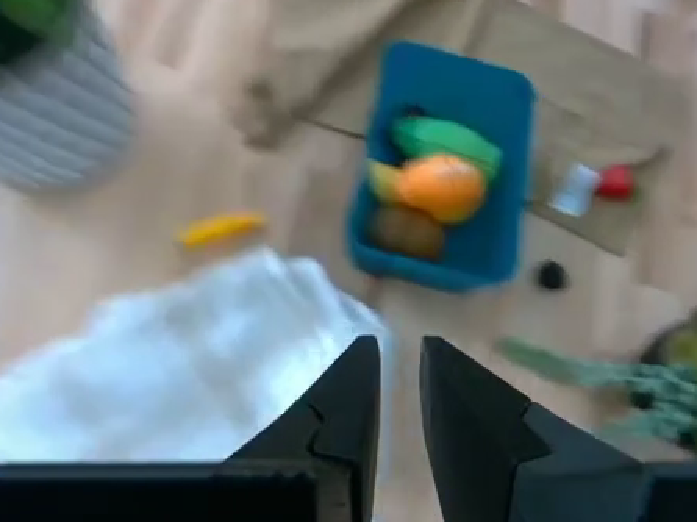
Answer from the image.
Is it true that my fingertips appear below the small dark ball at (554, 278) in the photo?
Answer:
yep
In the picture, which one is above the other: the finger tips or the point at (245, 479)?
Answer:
the finger tips
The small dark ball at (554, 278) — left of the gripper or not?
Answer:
nope
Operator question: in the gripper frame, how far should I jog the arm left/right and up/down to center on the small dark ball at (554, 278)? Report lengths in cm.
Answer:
15.1 cm to the right, 9.3 cm down
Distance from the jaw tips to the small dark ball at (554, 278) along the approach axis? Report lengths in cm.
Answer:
30.2 cm
